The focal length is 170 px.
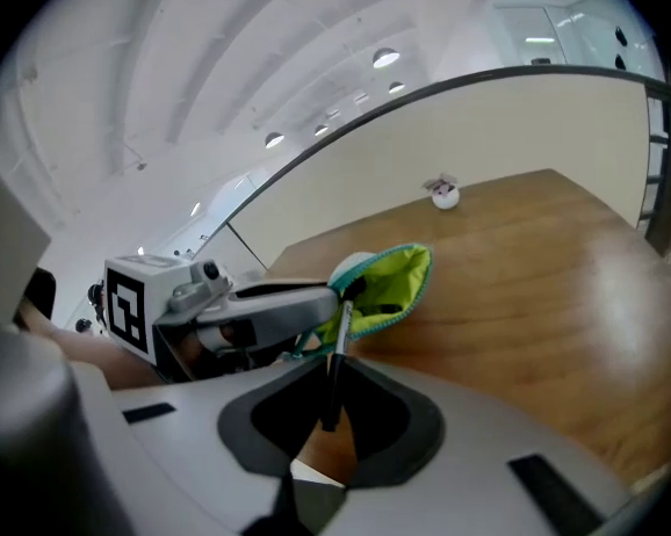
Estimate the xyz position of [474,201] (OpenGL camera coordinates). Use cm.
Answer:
(31.7, 15.4, -32.3)

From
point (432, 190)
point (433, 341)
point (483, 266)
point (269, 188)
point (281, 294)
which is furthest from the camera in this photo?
point (269, 188)

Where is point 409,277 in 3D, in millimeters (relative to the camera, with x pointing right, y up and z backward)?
(65, -9, -147)

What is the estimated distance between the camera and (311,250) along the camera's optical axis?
0.60 meters

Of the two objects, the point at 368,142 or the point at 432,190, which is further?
the point at 368,142

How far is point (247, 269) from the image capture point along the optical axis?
3.459ft

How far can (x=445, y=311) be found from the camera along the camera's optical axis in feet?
0.64

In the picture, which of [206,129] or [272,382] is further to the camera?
[206,129]

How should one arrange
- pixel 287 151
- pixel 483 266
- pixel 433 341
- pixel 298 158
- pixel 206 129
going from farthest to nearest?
pixel 287 151, pixel 206 129, pixel 298 158, pixel 483 266, pixel 433 341

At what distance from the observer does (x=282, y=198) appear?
0.63 m

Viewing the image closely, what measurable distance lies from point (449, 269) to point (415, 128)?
370 millimetres

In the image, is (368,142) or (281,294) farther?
(368,142)

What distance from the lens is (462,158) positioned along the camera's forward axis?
0.34 metres

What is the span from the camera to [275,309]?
0.11m

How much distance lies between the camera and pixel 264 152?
4.25 m

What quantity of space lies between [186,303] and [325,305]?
10.5 centimetres

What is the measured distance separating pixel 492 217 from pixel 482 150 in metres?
0.22

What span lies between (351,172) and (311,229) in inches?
10.86

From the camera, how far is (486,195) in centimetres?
31.0

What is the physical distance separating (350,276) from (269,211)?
26.48 inches

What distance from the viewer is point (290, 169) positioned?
21.09 inches

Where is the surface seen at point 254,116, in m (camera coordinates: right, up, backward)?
(-2.095, 3.906, -3.445)

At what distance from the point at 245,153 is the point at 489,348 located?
5575 millimetres
